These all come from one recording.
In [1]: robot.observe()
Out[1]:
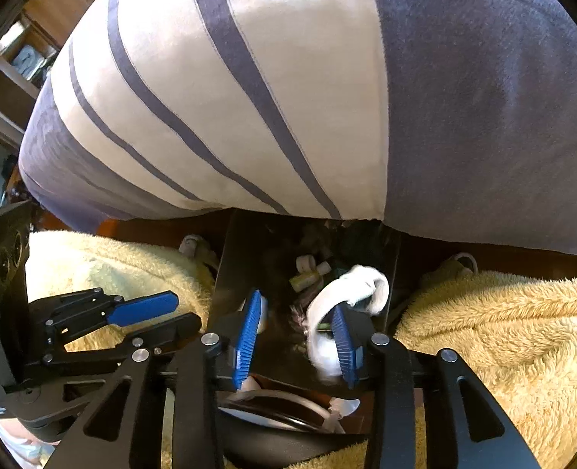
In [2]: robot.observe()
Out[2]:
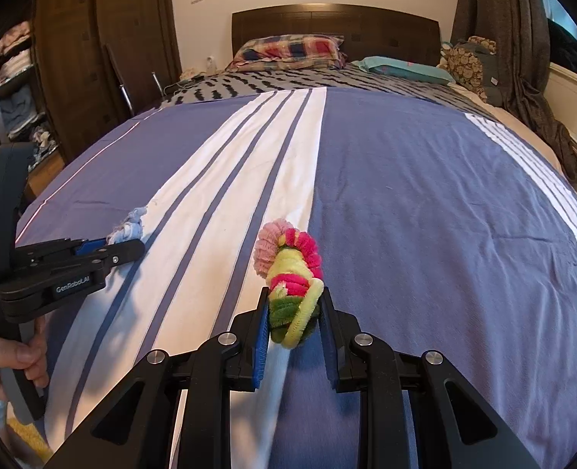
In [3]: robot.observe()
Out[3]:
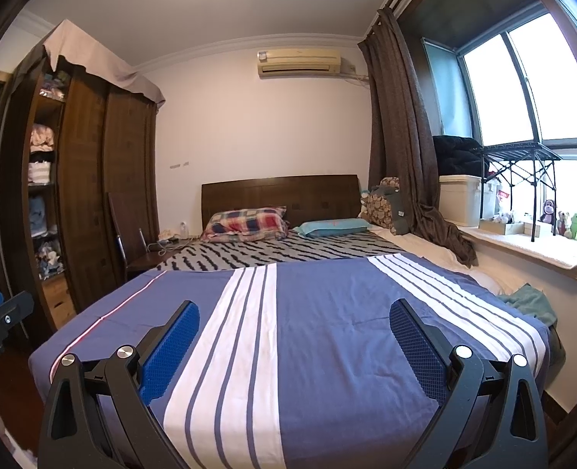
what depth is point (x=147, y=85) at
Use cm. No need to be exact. About 168 cm
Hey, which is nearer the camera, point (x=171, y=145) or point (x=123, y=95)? Point (x=123, y=95)
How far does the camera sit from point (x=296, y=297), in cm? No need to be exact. About 75 cm
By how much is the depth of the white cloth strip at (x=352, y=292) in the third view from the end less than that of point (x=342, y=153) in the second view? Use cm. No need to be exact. 18 cm
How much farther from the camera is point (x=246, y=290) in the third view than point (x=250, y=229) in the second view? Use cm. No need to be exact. 63 cm
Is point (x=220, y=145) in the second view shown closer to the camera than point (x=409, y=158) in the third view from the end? No
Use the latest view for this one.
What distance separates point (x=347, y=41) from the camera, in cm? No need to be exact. About 178 cm
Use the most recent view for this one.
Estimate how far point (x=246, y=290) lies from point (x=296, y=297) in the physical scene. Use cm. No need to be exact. About 20 cm
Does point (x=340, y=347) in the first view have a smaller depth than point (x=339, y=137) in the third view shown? Yes
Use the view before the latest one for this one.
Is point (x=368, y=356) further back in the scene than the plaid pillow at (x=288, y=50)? No
